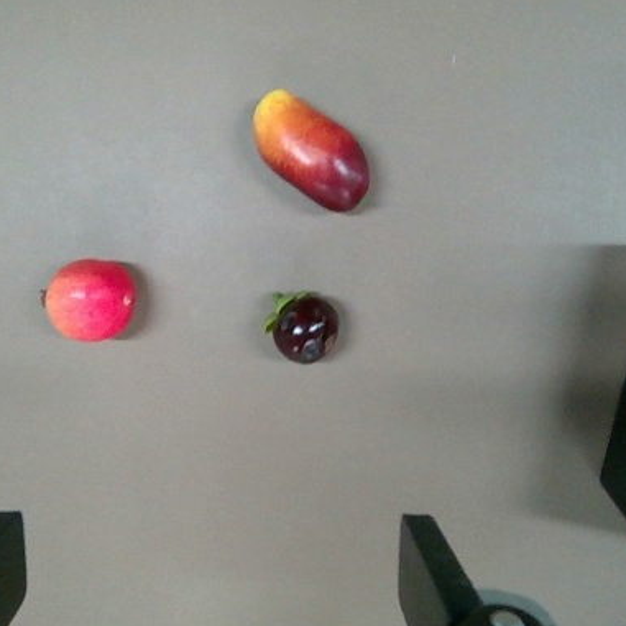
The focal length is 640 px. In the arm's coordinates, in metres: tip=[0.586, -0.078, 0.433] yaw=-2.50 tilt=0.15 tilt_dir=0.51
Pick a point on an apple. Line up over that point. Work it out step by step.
Apple: at (91, 294)
Going straight down, the gripper lands at: (308, 347)
Error right in the image: about -0.188 m
Error up in the image: about 0.048 m
Image right, in the arm's axes = (cos(yaw), sin(yaw)) = (cos(-2.50), sin(-2.50)) = (-0.801, -0.598)
Image up, in the arm's axes = (-sin(yaw), cos(yaw)) = (0.598, -0.801)
Move = error right * image right + error up * image up = -0.188 * (-0.801, -0.598) + 0.048 * (0.598, -0.801) = (0.179, 0.074) m
Goal = tip + move = (0.586, -0.078) + (0.179, 0.074) = (0.765, -0.004) m
Distance to move = sqrt(0.179^2 + 0.074^2) = 0.194 m
Lined up before the move (within 0.02 m)? 0.194 >= 0.02, so no
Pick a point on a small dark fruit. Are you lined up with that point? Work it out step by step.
Small dark fruit: at (303, 322)
Going straight down, the gripper lands at: (308, 347)
Error right in the image: about -0.004 m
Error up in the image: about 0.021 m
Image right, in the arm's axes = (cos(yaw), sin(yaw)) = (cos(-2.50), sin(-2.50)) = (-0.801, -0.598)
Image up, in the arm's axes = (-sin(yaw), cos(yaw)) = (0.598, -0.801)
Move = error right * image right + error up * image up = -0.004 * (-0.801, -0.598) + 0.021 * (0.598, -0.801) = (0.016, -0.014) m
Goal = tip + move = (0.586, -0.078) + (0.016, -0.014) = (0.602, -0.092) m
Distance to move = sqrt(0.016^2 + (-0.014)^2) = 0.021 m
Lined up (within 0.02 m)? 0.021 >= 0.02, so no
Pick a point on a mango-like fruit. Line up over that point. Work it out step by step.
Mango-like fruit: at (303, 143)
Going straight down, the gripper lands at: (308, 347)
Error right in the image: about -0.001 m
Error up in the image: about 0.171 m
Image right, in the arm's axes = (cos(yaw), sin(yaw)) = (cos(-2.50), sin(-2.50)) = (-0.801, -0.598)
Image up, in the arm's axes = (-sin(yaw), cos(yaw)) = (0.598, -0.801)
Move = error right * image right + error up * image up = -0.001 * (-0.801, -0.598) + 0.171 * (0.598, -0.801) = (0.103, -0.136) m
Goal = tip + move = (0.586, -0.078) + (0.103, -0.136) = (0.689, -0.214) m
Distance to move = sqrt(0.103^2 + (-0.136)^2) = 0.171 m
Lined up before the move (within 0.02 m)? 0.171 >= 0.02, so no
